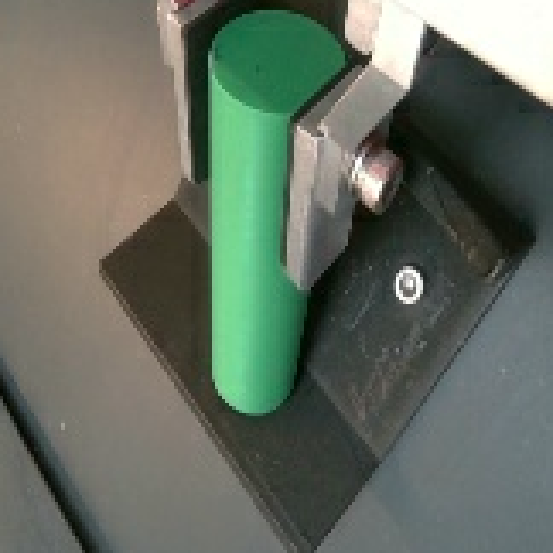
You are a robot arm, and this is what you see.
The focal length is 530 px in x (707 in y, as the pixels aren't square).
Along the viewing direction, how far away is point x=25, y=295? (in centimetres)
30
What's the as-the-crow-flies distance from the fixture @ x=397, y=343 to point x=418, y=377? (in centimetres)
1
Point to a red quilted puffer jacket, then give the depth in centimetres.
No red quilted puffer jacket visible
